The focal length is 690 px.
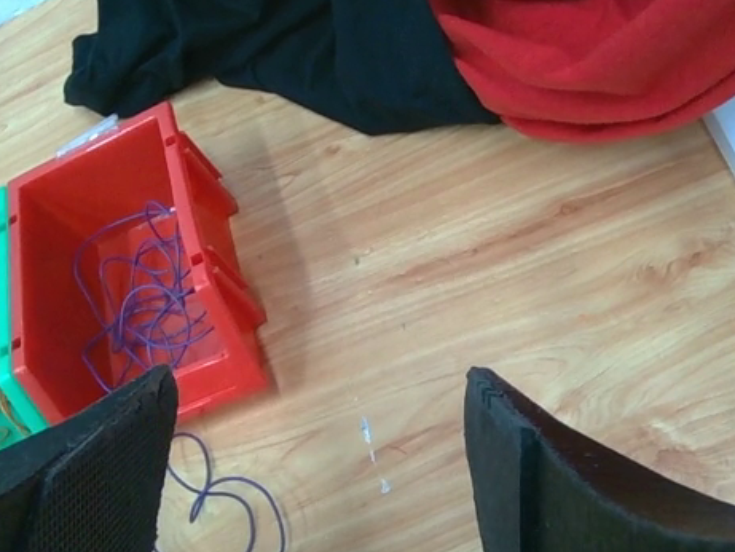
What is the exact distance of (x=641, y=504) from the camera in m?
0.08

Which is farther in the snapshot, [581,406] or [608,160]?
[608,160]

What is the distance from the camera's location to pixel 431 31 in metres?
0.38

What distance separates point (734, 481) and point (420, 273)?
7.29 inches

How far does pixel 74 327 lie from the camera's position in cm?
41.1

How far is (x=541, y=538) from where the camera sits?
0.09 meters

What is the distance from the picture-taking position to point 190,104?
1.715ft

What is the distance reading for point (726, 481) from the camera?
299 mm

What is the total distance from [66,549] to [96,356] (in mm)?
355

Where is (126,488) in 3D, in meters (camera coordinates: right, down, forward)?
(-0.040, 0.035, 0.111)

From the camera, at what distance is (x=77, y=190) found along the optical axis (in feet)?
1.44

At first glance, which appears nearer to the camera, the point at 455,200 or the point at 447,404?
the point at 447,404

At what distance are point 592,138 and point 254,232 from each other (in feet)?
0.71

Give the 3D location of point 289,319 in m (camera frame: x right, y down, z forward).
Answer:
(-0.047, 0.026, 0.409)

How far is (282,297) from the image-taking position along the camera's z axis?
1.370 feet

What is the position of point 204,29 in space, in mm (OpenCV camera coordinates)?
(-112, -169, 473)

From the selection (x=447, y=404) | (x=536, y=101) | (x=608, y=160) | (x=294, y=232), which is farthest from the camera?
(x=294, y=232)

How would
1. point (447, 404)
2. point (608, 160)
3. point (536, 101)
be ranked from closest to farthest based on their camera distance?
point (536, 101) → point (447, 404) → point (608, 160)

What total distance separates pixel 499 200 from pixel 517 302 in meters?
0.07

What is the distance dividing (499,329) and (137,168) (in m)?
0.25

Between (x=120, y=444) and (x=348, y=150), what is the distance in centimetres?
36.1

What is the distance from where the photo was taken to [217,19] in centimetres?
47.6

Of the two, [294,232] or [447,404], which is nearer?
[447,404]
